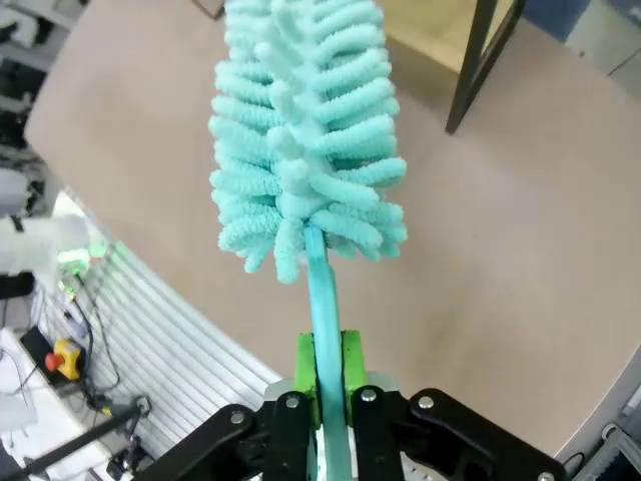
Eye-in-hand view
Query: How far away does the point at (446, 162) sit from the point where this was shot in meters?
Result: about 0.408 meters
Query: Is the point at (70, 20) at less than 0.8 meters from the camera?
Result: no
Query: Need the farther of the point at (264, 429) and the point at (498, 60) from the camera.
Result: the point at (498, 60)
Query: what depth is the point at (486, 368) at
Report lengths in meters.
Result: about 0.403 meters
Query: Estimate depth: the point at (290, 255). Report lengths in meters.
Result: about 0.117 meters
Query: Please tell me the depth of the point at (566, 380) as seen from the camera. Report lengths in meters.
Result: about 0.374 meters
